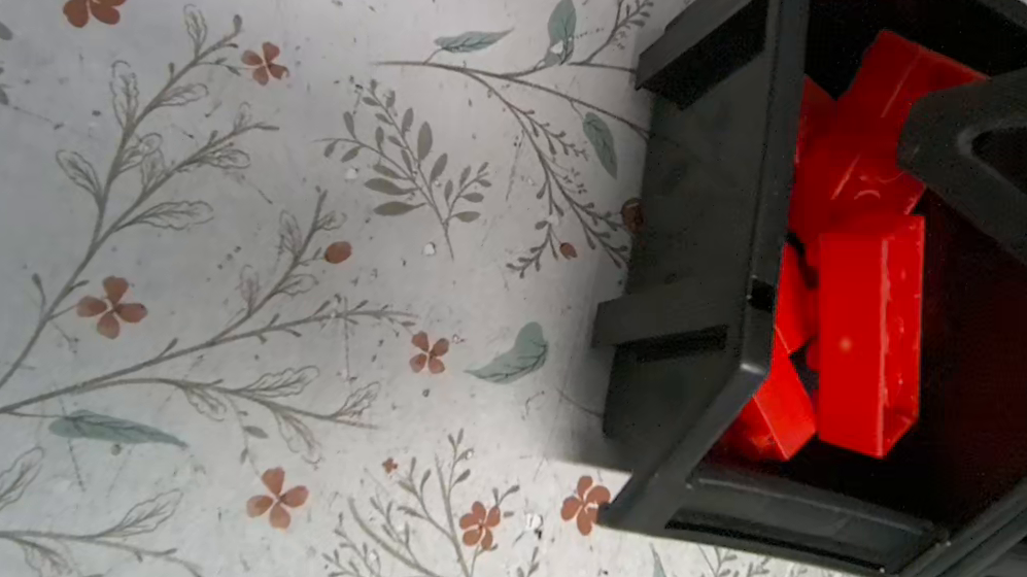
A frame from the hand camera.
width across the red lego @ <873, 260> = 2.9 cm
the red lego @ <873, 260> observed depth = 20.7 cm
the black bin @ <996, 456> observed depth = 20.9 cm
